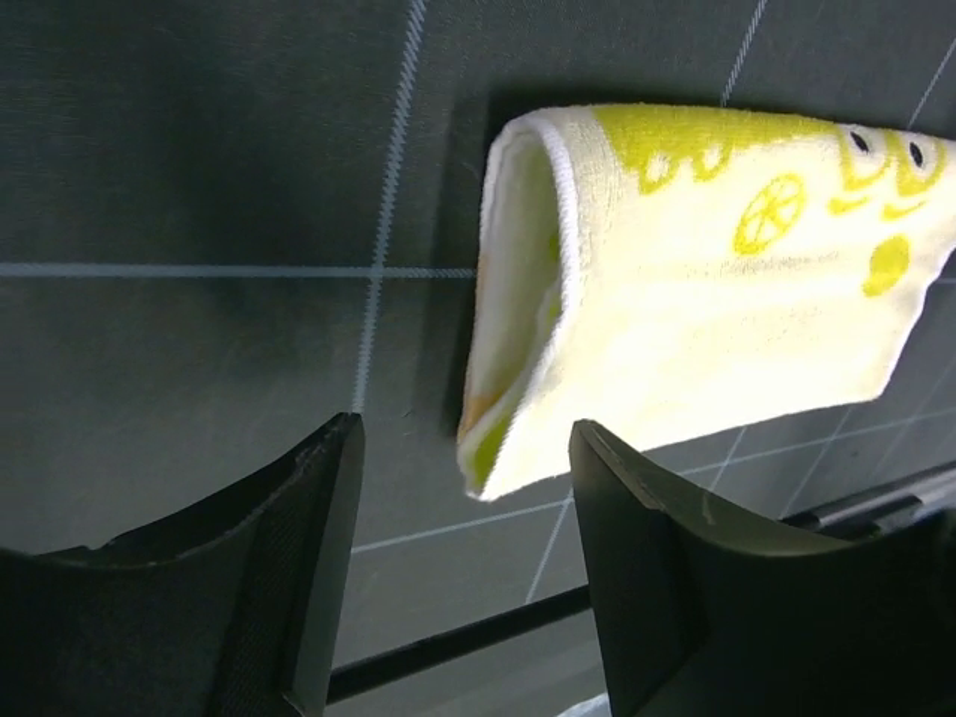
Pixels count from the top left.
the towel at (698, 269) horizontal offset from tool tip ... 2.9 in right
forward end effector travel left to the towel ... 2.3 in
